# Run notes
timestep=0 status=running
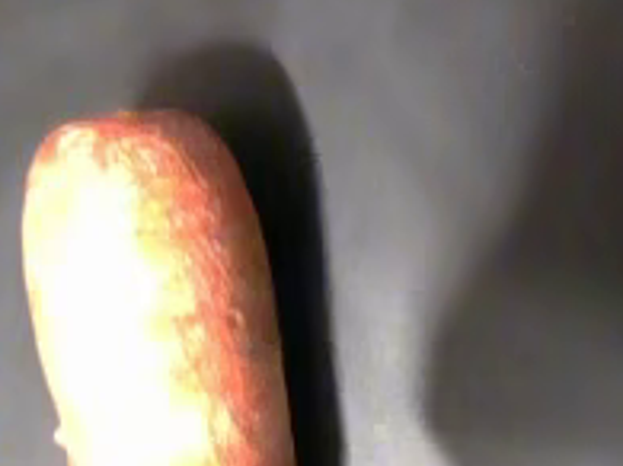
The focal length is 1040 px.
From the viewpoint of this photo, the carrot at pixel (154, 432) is 4.4 in away.
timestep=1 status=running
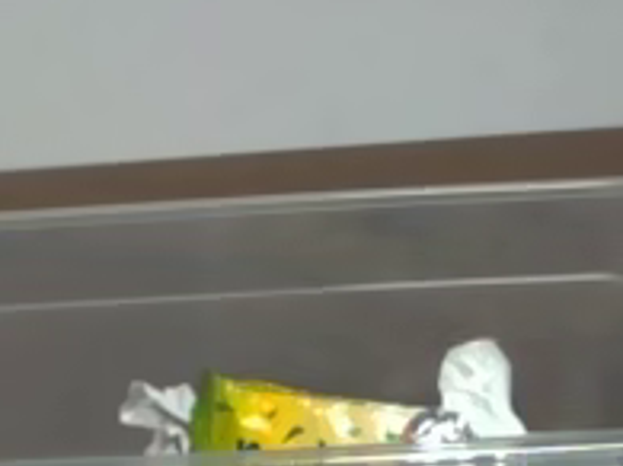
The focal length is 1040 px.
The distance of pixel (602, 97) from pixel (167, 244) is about 13.3 in.
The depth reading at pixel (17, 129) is 25.3 in.
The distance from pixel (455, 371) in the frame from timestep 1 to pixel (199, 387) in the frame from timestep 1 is 3.6 in.
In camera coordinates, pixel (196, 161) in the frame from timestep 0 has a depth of 4.5 in.
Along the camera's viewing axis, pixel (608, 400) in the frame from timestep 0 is 4.6 in out.
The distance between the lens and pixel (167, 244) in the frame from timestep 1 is 13.7 in.
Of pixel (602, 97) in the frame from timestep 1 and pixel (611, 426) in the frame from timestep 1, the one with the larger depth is pixel (602, 97) in the frame from timestep 1.
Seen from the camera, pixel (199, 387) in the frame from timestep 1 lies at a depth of 12.1 in.
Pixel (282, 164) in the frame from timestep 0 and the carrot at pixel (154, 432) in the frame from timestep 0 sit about 1.5 in from each other.
